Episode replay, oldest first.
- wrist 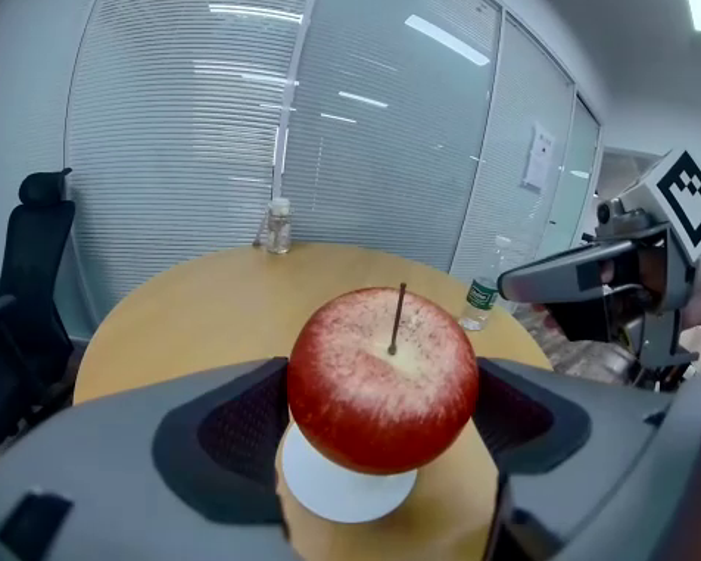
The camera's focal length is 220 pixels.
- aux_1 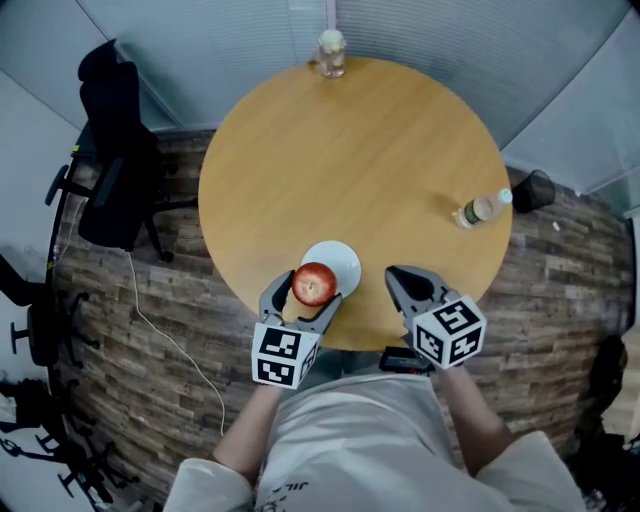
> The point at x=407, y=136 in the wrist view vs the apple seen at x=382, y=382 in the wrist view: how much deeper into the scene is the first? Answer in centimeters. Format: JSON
{"value_cm": 84.9}
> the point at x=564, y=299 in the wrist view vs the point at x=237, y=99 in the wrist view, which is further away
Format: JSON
{"value": "point at x=237, y=99 in the wrist view"}
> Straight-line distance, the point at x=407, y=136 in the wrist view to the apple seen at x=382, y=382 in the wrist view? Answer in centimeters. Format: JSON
{"value_cm": 114.1}
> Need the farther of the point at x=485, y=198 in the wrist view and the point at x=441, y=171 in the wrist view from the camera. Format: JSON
{"value": "point at x=485, y=198 in the wrist view"}
